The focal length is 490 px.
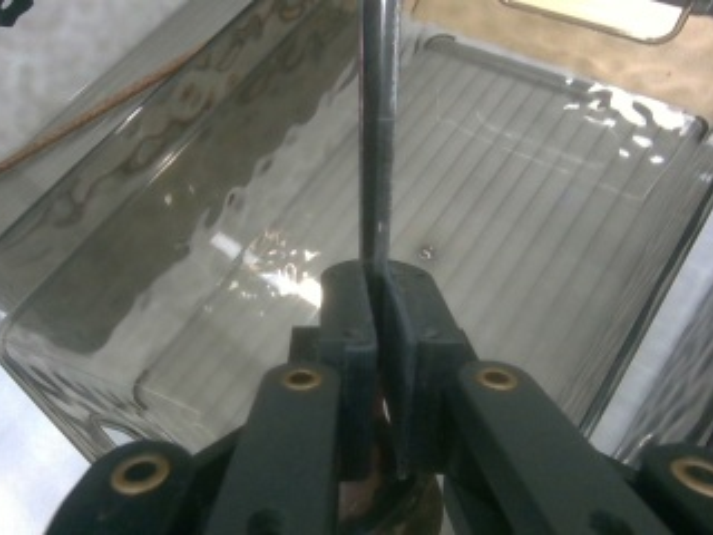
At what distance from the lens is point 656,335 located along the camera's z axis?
0.195 metres

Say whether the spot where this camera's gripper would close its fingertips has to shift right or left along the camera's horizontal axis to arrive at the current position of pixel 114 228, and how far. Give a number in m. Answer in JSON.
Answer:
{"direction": "left", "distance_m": 0.086}

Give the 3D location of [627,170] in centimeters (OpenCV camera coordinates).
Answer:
(12.4, -4.5, 22.9)

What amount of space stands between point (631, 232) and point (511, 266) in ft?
0.175

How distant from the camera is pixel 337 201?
241mm

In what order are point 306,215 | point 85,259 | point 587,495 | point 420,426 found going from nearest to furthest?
1. point 587,495
2. point 420,426
3. point 85,259
4. point 306,215

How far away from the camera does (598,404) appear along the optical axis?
11.3 cm

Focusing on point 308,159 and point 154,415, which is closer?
point 154,415

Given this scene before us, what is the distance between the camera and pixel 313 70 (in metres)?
0.231

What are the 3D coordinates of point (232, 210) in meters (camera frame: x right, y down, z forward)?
(-0.057, -0.026, 0.220)

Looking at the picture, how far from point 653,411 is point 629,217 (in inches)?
3.45

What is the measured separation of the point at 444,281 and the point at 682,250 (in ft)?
0.320

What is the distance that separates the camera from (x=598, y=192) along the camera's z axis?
0.226 metres

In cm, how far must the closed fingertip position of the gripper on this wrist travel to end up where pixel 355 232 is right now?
12.1

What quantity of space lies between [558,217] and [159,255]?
6.81 inches

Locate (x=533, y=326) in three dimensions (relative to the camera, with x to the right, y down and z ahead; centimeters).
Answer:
(7.2, 2.4, 20.1)

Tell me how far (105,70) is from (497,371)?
339 millimetres

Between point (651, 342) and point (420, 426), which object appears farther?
point (651, 342)

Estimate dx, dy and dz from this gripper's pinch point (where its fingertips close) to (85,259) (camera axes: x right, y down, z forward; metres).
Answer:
(-0.094, -0.009, 0.046)

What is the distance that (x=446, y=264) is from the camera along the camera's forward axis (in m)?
0.218

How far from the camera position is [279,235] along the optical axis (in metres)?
0.237

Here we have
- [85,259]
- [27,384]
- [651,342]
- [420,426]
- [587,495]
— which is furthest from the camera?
[651,342]

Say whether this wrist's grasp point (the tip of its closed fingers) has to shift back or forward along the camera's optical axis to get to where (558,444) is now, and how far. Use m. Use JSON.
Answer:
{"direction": "back", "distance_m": 0.054}

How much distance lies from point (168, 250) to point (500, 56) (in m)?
0.205

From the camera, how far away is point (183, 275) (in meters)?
0.209

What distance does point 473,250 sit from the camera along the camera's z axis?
0.721 feet

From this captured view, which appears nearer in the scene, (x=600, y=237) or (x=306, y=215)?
(x=600, y=237)
